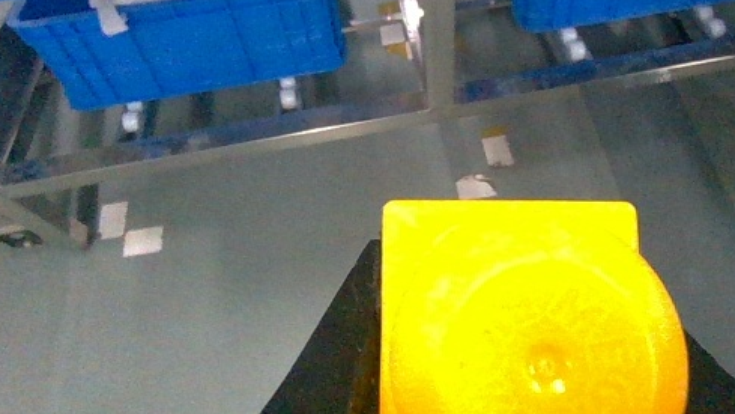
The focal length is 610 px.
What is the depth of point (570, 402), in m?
0.062
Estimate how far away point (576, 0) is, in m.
0.912
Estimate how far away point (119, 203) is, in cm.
113.3
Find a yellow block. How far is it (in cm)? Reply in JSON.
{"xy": [534, 342], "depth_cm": 6.4}
